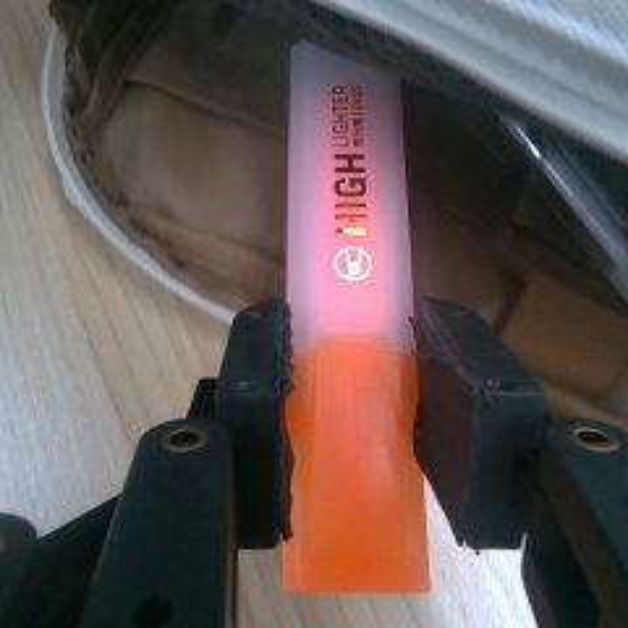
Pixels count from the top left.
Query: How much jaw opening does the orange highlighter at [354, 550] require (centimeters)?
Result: 1.8 centimeters
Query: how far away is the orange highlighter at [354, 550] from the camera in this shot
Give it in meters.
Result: 0.075 meters
